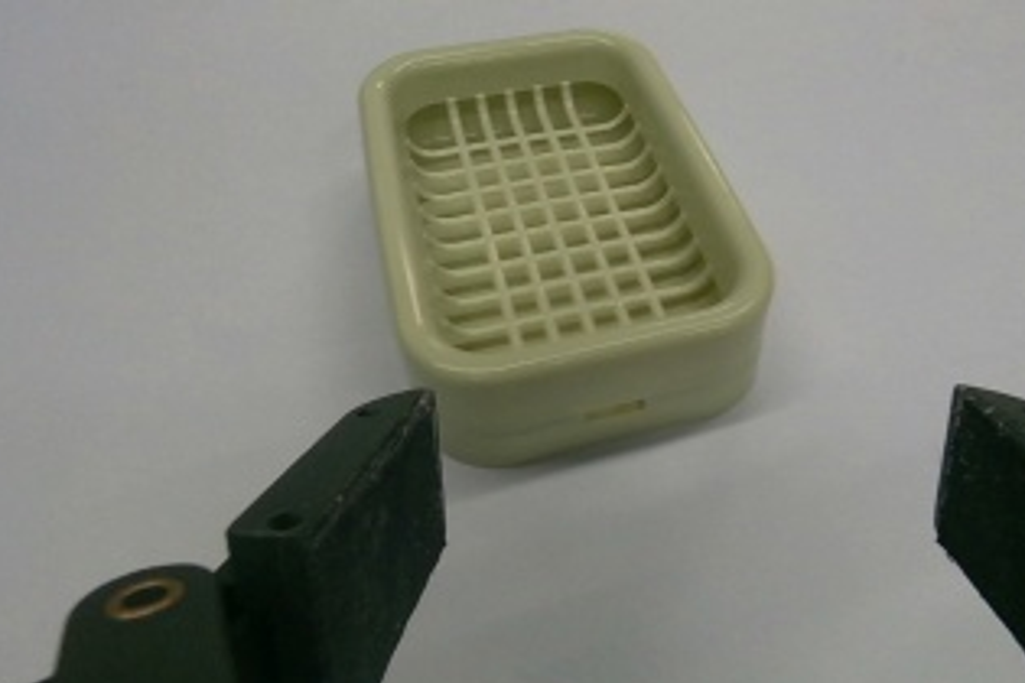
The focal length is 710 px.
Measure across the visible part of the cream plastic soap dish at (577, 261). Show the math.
Physical size ≈ 8.3 cm
Opposite edges: (389, 273), (737, 204)
Size in pixels = √((737 − 389)² + (273 − 204)²) = 355 px
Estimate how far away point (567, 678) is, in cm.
14.0
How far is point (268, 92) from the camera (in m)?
0.246
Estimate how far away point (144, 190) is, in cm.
21.7
